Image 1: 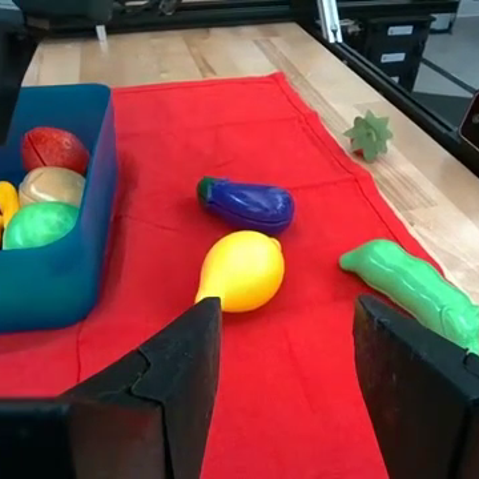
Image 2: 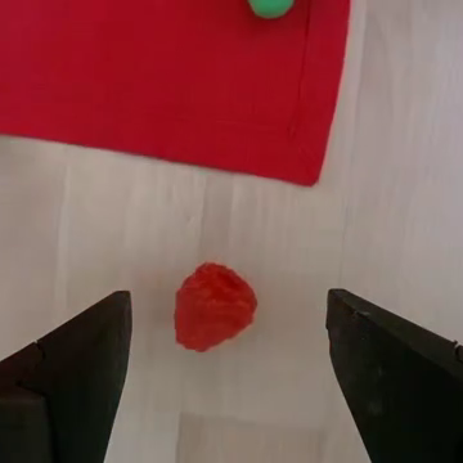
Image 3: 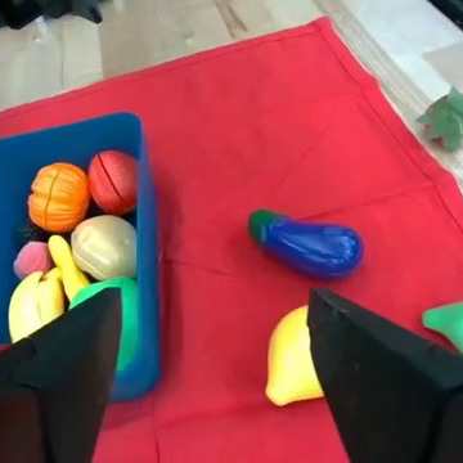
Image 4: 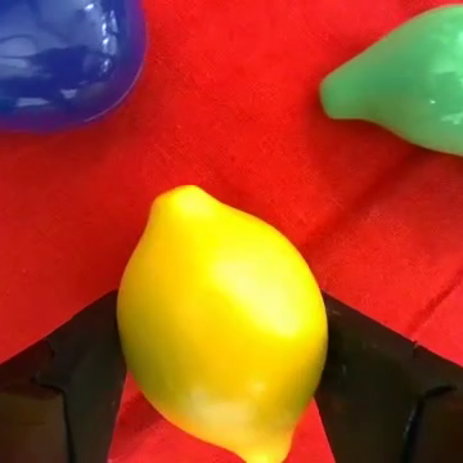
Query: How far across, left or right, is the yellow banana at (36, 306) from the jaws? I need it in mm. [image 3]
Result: 97 millimeters left
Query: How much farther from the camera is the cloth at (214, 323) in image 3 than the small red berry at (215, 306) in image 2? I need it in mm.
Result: 144 millimeters
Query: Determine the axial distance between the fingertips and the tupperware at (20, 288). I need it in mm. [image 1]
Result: 92 millimeters
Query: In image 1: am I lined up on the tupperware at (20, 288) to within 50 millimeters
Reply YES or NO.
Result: NO
